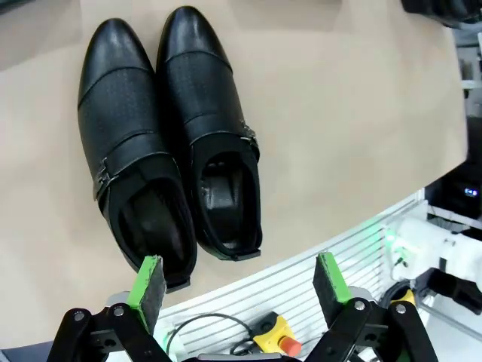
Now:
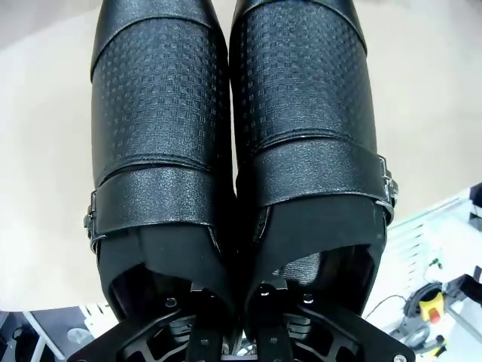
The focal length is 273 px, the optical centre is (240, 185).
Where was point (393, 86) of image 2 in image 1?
[343, 105]
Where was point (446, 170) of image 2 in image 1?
[398, 175]
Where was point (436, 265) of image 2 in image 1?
[401, 263]
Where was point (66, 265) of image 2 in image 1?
[54, 296]
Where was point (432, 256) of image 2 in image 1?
[396, 256]
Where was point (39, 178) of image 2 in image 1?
[24, 210]
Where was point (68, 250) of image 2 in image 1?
[55, 281]
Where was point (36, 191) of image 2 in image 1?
[21, 223]
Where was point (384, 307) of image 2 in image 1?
hidden
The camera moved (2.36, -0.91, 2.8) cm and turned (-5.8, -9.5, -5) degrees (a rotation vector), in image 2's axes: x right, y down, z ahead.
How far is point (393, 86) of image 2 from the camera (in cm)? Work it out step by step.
Same point in image 1: (343, 105)
Lens distortion: too large to triangulate
Depth by eye ≈ 31.2 cm
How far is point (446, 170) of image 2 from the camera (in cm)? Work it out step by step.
Same point in image 1: (398, 175)
Lens distortion: too large to triangulate
Depth by eye ≈ 38.0 cm
